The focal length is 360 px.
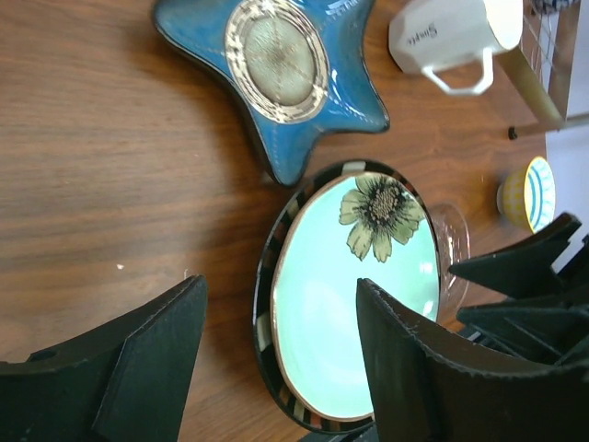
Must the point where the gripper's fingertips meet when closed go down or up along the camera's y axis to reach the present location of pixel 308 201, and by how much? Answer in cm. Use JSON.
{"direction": "up", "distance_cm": 4.0}

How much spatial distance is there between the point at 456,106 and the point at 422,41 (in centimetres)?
16.3

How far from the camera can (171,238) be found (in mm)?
254

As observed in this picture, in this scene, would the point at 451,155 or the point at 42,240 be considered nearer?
the point at 42,240

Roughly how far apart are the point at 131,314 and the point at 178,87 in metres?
0.202

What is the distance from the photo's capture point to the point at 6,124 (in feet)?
0.646

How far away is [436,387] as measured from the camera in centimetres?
6.4

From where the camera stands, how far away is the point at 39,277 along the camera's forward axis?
206 mm

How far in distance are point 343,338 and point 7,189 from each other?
242 millimetres

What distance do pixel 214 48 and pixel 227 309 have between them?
0.646 ft

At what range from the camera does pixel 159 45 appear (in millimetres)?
247

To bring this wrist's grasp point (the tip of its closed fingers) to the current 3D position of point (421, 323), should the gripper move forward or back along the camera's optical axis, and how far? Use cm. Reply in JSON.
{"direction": "back", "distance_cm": 5.4}

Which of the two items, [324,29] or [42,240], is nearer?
[42,240]

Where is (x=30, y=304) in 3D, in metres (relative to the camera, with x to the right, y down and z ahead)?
(-0.155, 0.046, 0.204)

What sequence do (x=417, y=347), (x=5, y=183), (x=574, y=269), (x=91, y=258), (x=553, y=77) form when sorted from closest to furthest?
1. (x=417, y=347)
2. (x=5, y=183)
3. (x=91, y=258)
4. (x=574, y=269)
5. (x=553, y=77)

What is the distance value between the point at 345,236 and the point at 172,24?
0.625 feet

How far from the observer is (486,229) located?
54.9 centimetres

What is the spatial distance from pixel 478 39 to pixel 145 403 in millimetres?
379

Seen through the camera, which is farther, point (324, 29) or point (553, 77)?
point (553, 77)

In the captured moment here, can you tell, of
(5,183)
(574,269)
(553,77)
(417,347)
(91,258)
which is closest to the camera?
(417,347)

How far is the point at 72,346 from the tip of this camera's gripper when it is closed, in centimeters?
8.2

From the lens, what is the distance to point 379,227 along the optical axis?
0.315 m

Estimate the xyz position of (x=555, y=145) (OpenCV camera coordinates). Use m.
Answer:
(0.532, -0.165, 0.739)

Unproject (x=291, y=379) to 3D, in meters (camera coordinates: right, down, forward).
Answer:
(-0.006, 0.103, 0.237)

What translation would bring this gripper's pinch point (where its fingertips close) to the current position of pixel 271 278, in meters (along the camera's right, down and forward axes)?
(-0.011, 0.011, 0.087)

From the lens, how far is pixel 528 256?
1.125ft

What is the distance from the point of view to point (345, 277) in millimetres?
290
